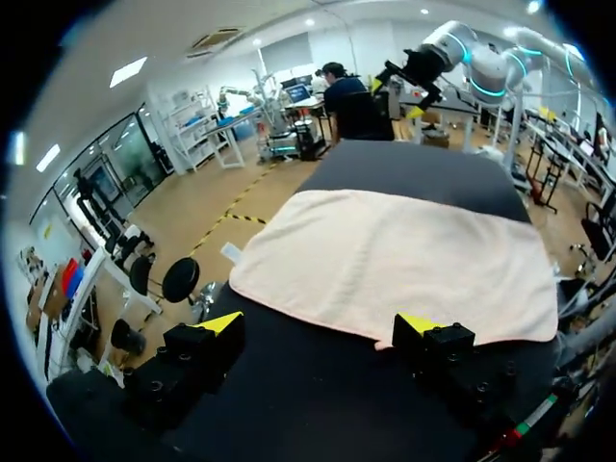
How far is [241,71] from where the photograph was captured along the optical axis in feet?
10.379

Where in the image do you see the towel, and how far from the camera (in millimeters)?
[386,255], 355 millimeters

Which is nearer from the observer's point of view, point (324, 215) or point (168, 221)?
point (324, 215)

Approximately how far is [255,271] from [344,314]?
194mm

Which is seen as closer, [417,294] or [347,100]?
[417,294]

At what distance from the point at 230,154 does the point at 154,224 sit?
73.00 inches

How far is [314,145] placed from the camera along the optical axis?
8.282 feet

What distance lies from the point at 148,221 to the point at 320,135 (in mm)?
3053

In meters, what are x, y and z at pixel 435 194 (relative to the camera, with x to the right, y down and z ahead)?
(0.299, -0.110, 0.443)

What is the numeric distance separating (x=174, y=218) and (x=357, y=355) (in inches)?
112.99

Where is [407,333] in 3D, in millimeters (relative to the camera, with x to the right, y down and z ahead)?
(46, 48, 88)

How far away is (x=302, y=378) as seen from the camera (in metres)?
0.243

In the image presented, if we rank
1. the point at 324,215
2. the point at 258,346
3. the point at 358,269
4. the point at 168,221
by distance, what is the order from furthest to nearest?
1. the point at 168,221
2. the point at 324,215
3. the point at 358,269
4. the point at 258,346

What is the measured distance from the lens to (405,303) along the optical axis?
288 millimetres

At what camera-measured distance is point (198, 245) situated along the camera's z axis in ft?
5.746

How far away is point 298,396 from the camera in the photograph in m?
0.225

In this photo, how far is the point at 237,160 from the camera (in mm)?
2962

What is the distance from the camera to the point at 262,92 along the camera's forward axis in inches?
87.46
